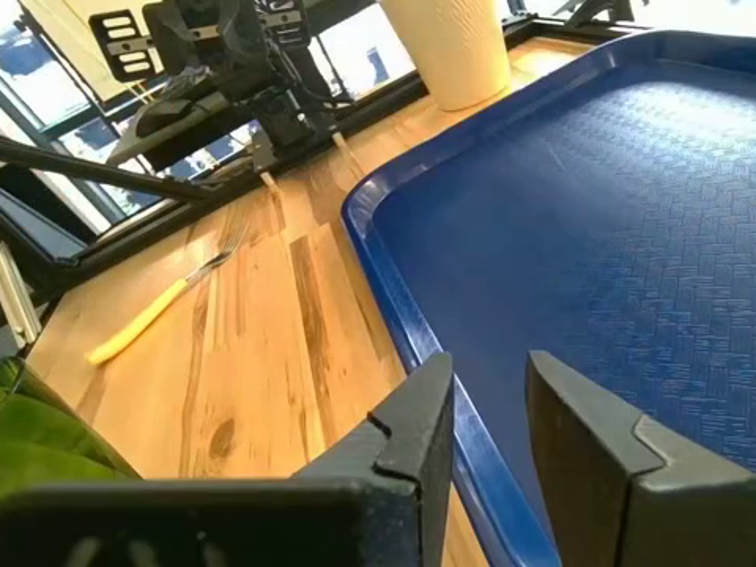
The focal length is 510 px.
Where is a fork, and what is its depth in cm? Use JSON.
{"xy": [235, 230], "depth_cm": 59.7}
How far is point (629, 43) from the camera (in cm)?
49.6
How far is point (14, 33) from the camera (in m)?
2.878
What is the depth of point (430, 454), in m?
0.065
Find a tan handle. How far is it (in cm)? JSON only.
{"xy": [126, 336], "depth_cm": 47.8}
